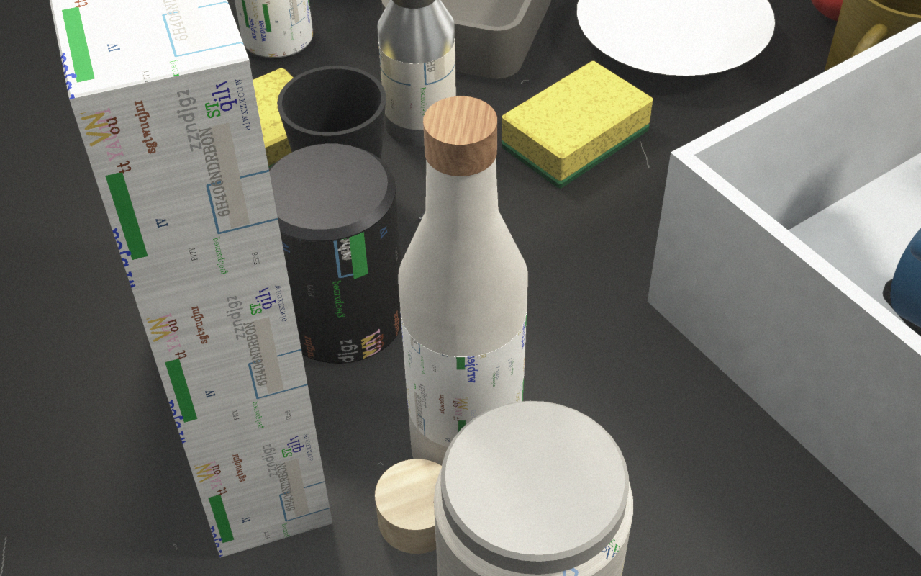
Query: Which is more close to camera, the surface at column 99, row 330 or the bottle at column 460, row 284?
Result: bottle at column 460, row 284
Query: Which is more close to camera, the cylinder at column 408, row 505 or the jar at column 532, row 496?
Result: jar
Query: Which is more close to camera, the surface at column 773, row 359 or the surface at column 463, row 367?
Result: surface at column 463, row 367
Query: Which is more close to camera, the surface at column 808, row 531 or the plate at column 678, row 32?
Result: surface at column 808, row 531
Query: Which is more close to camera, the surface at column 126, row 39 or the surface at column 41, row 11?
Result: surface at column 126, row 39
